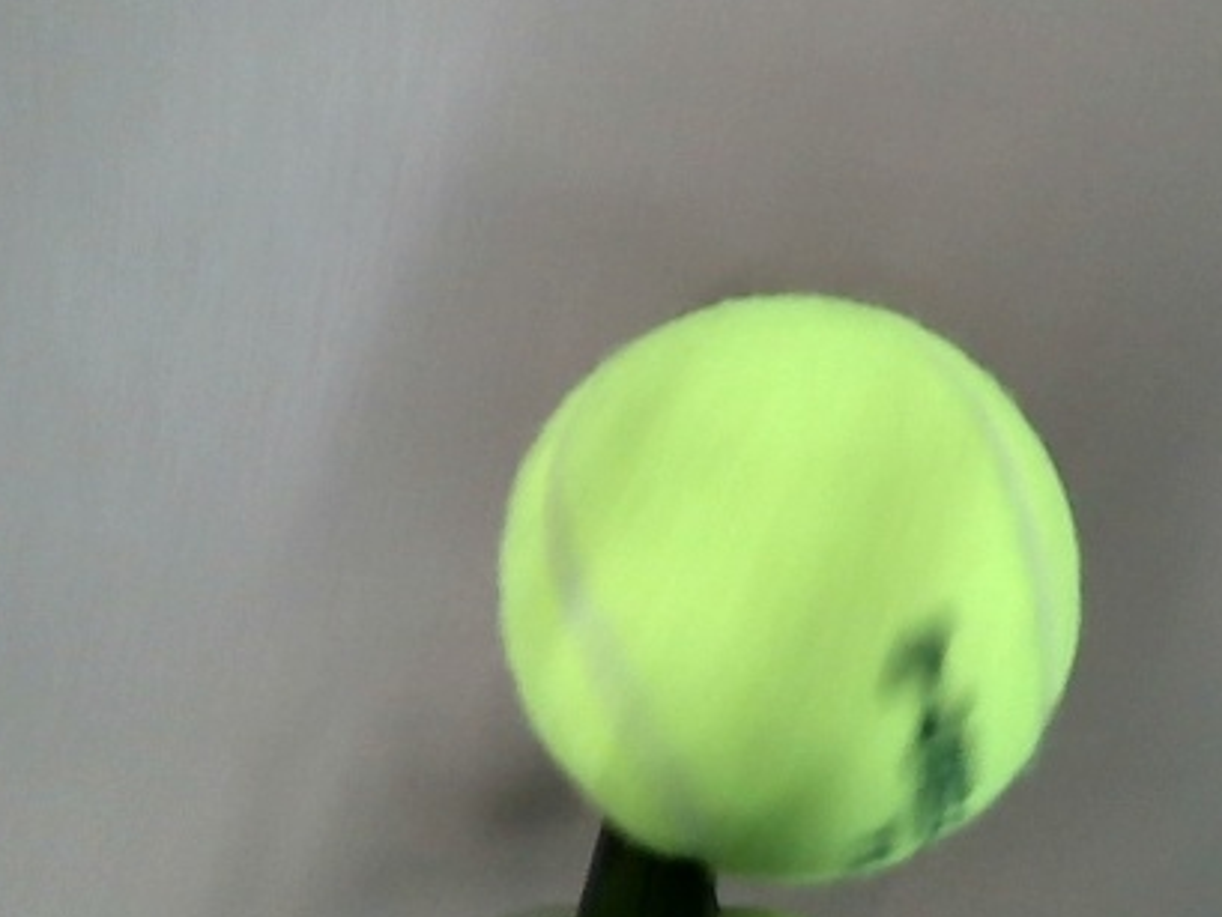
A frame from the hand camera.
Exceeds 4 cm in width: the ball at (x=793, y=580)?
Yes.
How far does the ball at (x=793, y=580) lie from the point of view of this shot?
About 133 mm.
